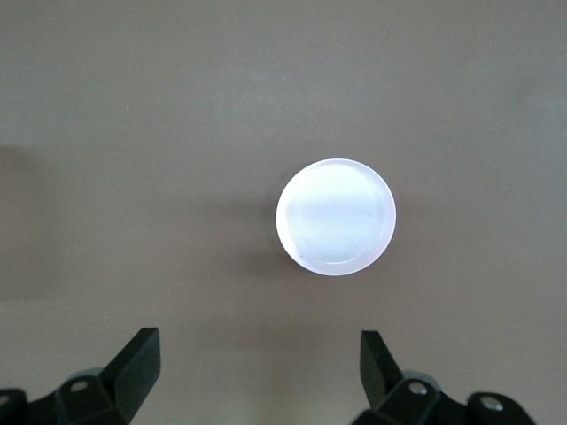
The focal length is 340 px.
> How should I move — left/right, up/down — so the gripper aims at the white plate at (336, 217)? Answer in a sentence.
To line the gripper up with the white plate at (336, 217), it should move 0.095 meters right and 0.010 meters up.
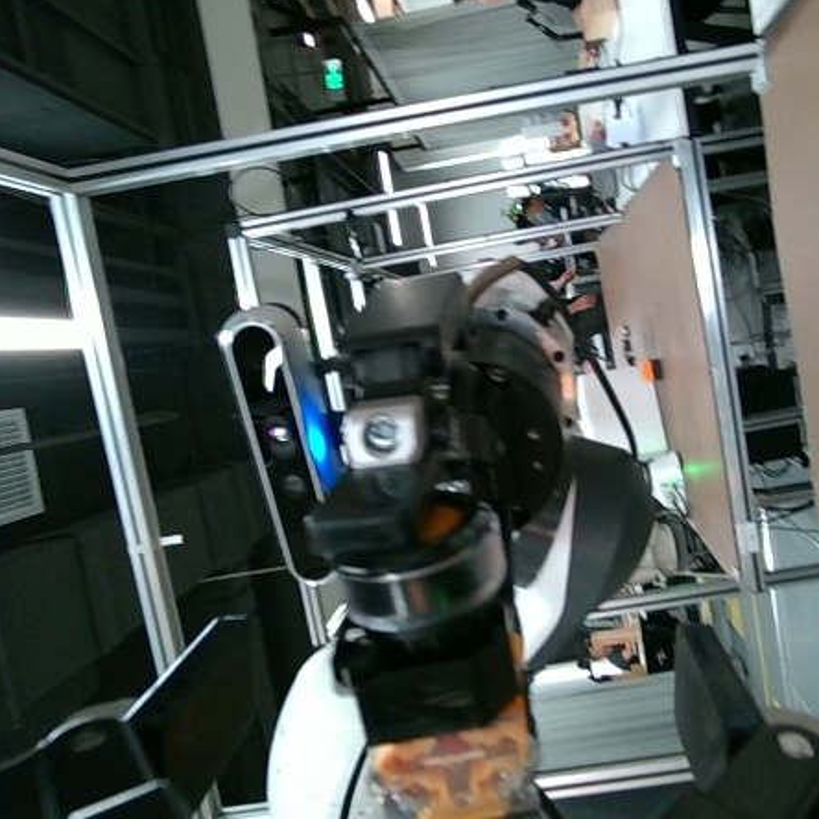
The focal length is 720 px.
> How should I move — left/right, up/down — so the gripper aims at the switch at (449, 766)? Answer in a sentence.
To line the gripper up with the switch at (449, 766), it should move 0.003 meters left and 0.015 meters down.
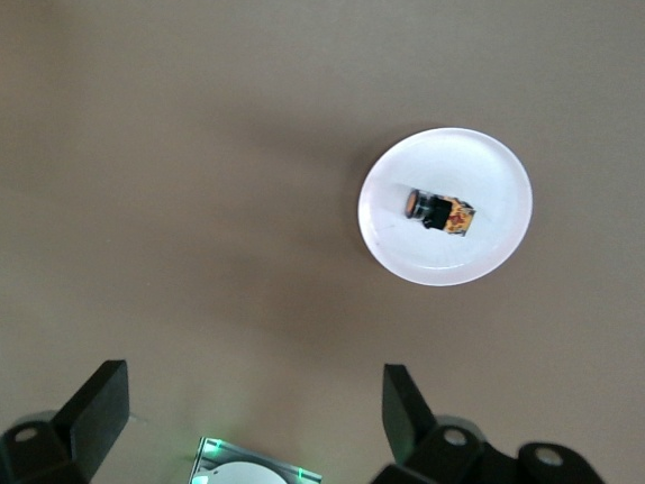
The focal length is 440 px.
> How should I move — left/right, up/down — so the gripper aims at the plate at (488, 169)? Answer in a sentence.
To line the gripper up with the plate at (488, 169), it should move 0.233 meters right and 0.075 meters up.
